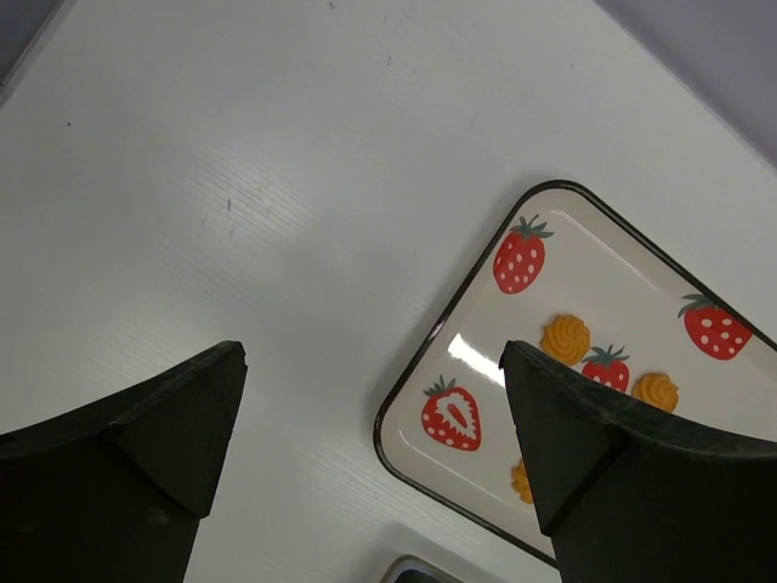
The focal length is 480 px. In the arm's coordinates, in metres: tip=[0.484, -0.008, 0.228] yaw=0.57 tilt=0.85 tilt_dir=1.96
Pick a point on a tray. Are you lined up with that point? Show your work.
Tray: pixel (567, 279)
Spot straight below the gripper: (330, 304)
Gap right in the image ≈ 0.189 m
Gap up in the image ≈ 0.015 m
Image right, in the arm's axes = (cos(yaw), sin(yaw)) = (cos(0.57), sin(0.57)) = (0.842, 0.540)
Image up, in the arm's axes = (-sin(yaw), cos(yaw)) = (-0.540, 0.842)
Move = gap right × image right + gap up × image up = 0.189 × (0.842, 0.540) + 0.015 × (-0.540, 0.842) = (0.151, 0.115) m
Goal = tip + move = (0.484, -0.008) + (0.151, 0.115) = (0.635, 0.107) m
Distance to move = √(0.151² + 0.115²) = 0.190 m
Lined up (within 0.02 m)? 0.190 ≥ 0.02, so no
